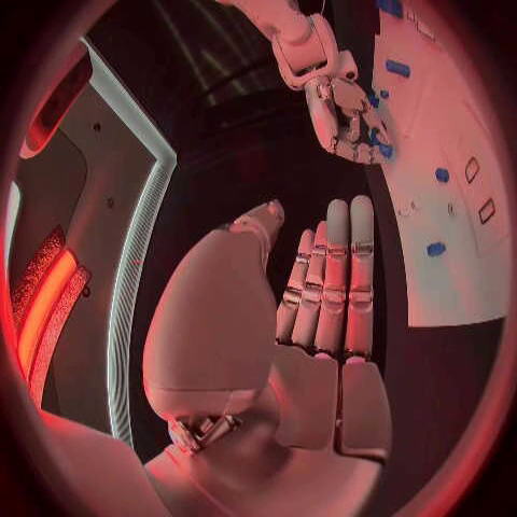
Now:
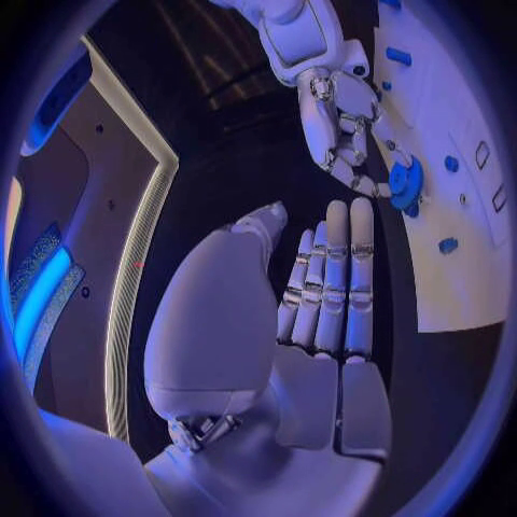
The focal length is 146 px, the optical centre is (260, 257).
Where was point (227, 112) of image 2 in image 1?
[226, 109]
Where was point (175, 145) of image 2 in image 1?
[173, 143]
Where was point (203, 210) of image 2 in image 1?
[202, 208]
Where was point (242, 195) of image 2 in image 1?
[241, 193]
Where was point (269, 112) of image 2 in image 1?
[268, 109]
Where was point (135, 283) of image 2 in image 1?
[135, 282]
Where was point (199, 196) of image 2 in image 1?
[198, 194]
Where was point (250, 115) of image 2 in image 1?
[248, 112]
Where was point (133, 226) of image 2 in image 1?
[132, 225]
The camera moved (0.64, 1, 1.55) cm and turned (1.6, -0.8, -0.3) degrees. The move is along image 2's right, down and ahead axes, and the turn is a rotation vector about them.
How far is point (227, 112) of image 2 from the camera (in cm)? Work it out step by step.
In image 1: (226, 109)
Lens distortion: too large to triangulate
Estimated depth ≈ 114.9 cm
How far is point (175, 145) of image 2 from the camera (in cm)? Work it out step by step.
In image 1: (173, 143)
Lens distortion: too large to triangulate
Estimated depth ≈ 140.5 cm
